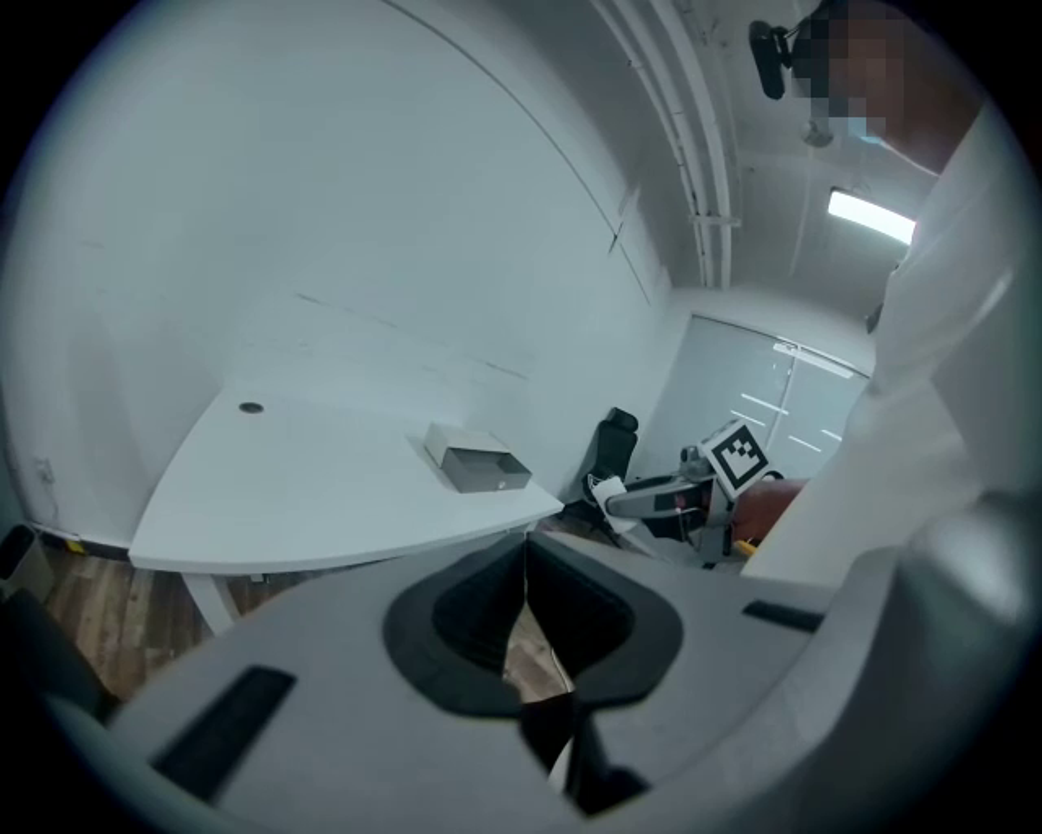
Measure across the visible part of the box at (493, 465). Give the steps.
Physical size: about 29.3 cm
Edge pixels: (429, 454), (530, 472)
Apparent size = sqrt((530 - 429)^2 + (472 - 454)^2) = 103 px
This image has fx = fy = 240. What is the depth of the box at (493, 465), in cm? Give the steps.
Distance = focal length * physical size / apparent size = 240 * 29.3 / 103 = 68.3 cm
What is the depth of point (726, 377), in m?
1.892
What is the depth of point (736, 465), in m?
0.205
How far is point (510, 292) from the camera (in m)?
0.965
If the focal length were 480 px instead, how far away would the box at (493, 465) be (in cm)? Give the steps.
Distance = focal length * physical size / apparent size = 480 * 29.3 / 103 = 136.5 cm
